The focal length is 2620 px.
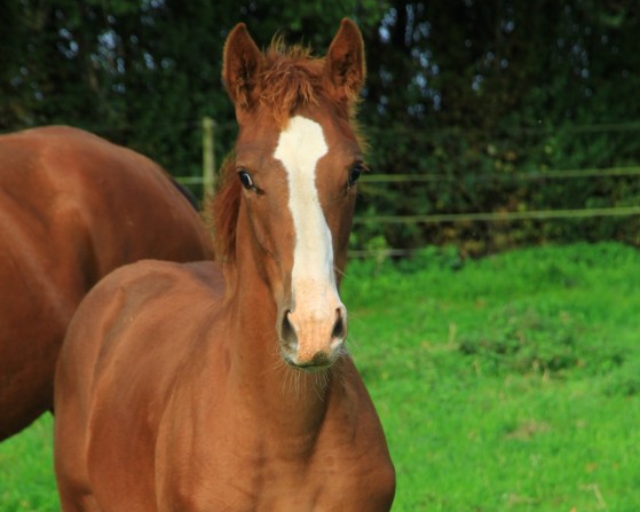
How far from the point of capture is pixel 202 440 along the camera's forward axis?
686 cm

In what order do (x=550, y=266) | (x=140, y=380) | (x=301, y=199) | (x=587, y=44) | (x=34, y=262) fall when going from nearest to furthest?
(x=301, y=199) → (x=140, y=380) → (x=34, y=262) → (x=550, y=266) → (x=587, y=44)

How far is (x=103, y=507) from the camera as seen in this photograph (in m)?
8.35

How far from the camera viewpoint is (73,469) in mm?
8994

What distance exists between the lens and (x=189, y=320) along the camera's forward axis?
8.26m

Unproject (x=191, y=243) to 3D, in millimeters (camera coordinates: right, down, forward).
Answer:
(-580, -57, 11837)

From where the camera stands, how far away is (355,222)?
26062mm

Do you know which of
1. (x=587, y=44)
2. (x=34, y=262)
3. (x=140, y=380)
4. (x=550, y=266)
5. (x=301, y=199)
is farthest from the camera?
(x=587, y=44)

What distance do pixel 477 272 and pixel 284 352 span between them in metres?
17.9

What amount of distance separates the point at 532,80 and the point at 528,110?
0.68m

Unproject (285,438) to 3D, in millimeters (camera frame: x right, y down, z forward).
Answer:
(-88, 469, 6739)

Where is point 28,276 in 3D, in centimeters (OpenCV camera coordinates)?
(-122, 9, 1093)

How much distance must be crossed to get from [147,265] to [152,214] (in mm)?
1913

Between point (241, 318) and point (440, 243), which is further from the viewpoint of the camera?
point (440, 243)

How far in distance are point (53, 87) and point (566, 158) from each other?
535 centimetres

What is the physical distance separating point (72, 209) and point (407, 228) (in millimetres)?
15339

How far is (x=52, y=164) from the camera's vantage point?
11.4 metres

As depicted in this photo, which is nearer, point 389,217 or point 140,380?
point 140,380

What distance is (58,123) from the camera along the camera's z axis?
1000 inches

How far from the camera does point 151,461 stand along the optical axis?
7642 millimetres

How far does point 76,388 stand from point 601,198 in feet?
60.0

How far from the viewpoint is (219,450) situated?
6.78 meters
